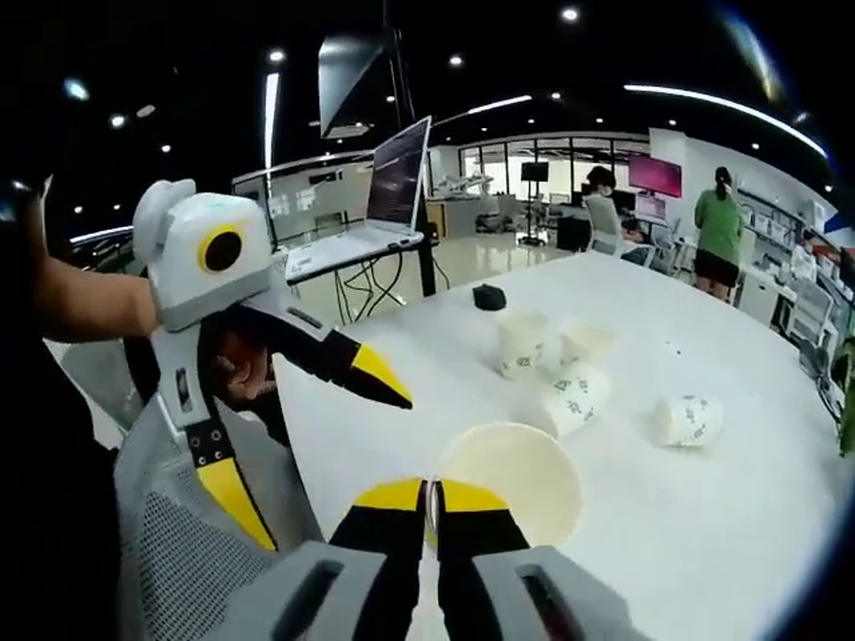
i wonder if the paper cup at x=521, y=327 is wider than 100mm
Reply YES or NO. NO.
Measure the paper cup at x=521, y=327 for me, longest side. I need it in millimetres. 90mm.
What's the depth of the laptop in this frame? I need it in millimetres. 512mm.
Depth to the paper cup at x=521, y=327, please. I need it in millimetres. 332mm.
